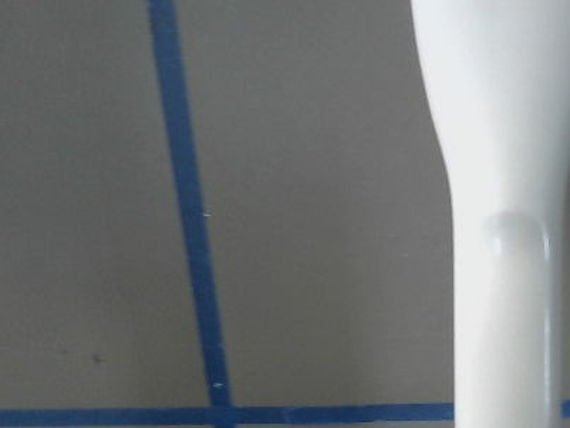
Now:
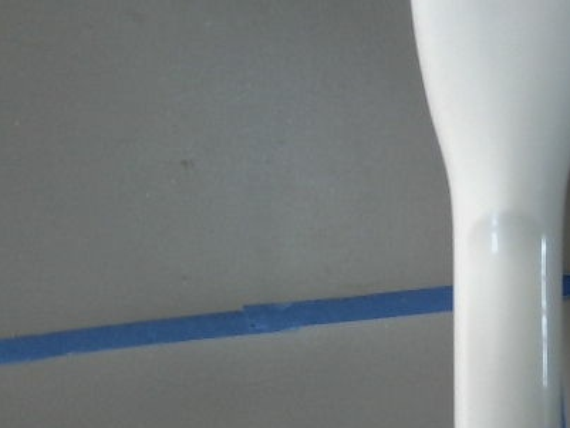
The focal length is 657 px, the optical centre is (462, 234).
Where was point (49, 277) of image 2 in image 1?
[387, 366]
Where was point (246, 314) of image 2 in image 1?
hidden
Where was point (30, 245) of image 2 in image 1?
[382, 341]
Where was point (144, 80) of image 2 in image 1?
hidden
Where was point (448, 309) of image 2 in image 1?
out of view
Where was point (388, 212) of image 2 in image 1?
out of view
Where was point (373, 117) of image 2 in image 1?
out of view
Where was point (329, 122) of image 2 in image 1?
out of view
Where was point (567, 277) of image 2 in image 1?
out of view
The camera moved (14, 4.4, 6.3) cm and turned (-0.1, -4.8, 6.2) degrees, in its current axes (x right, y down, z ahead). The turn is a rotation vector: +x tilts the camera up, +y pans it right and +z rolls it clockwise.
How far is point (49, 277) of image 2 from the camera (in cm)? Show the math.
Same point in image 1: (387, 366)
Lens distortion: small
Corrected for the turn = (387, 366) rotated by (0.1, 4.8, -6.2) degrees = (457, 368)
Disparity in x = 457 - 49 = 408 px
Pixels from centre = 457 - 462 = -5 px
Depth = (focal length * move right - pixels from centre * move ahead) / disparity = (657 * 14 - (-5) * 6.3) / 408 = (9198 - (-31.5)) / 408 = 9229.5 / 408 = 22.6 cm
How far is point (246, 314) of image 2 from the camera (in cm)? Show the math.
Same point in image 1: hidden, so can't triangulate
Estimated depth ≈ 22.8 cm
